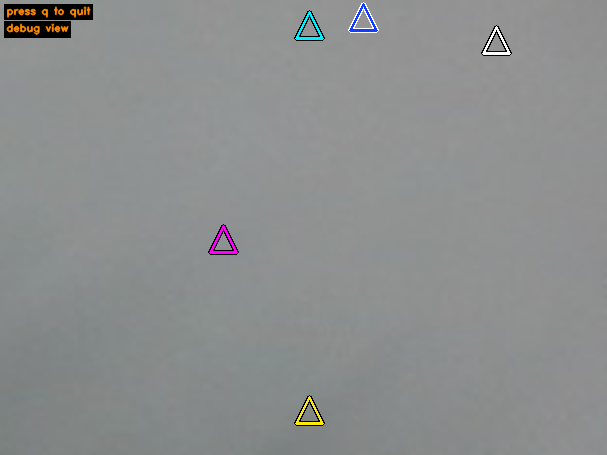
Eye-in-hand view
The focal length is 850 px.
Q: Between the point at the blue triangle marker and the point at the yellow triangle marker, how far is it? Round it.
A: 6 in.
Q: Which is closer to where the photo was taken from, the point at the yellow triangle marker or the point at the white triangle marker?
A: The point at the yellow triangle marker.
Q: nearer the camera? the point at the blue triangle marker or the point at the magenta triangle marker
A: The point at the magenta triangle marker.
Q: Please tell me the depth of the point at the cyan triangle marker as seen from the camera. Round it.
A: 11 in.
